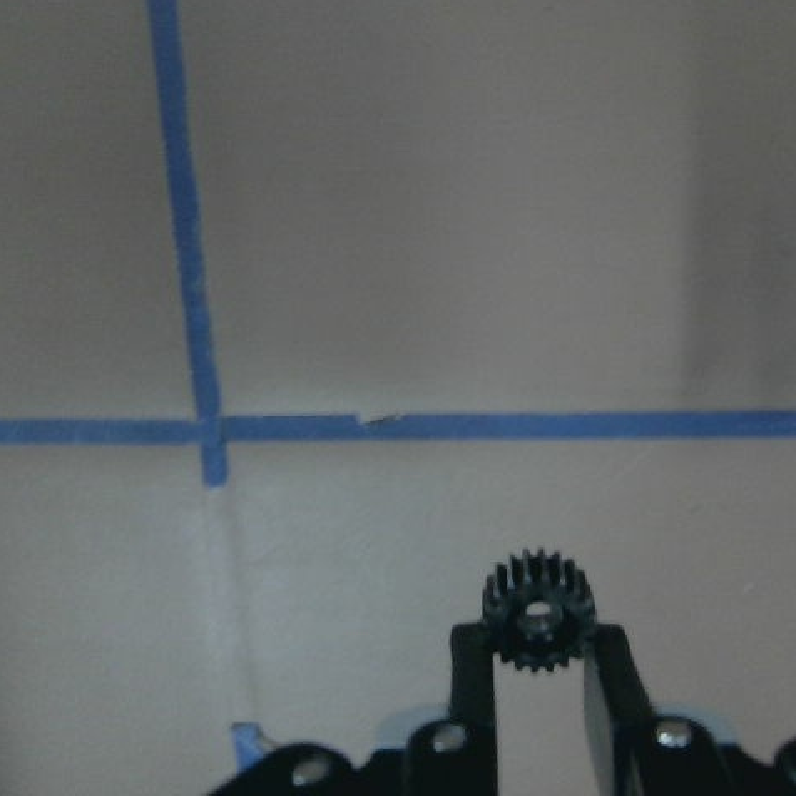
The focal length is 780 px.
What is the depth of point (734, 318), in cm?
25.9
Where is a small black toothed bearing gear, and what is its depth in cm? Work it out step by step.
Location: (537, 596)
Edges: (540, 551), (540, 668)
Size in pixels = 668 - 551 = 117 px
Physical size: about 2.5 cm
Distance = focal length * physical size / size in pixels = 780 * 2.5 / 117 = 16.7 cm
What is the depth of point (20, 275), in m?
0.277
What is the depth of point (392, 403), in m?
0.276
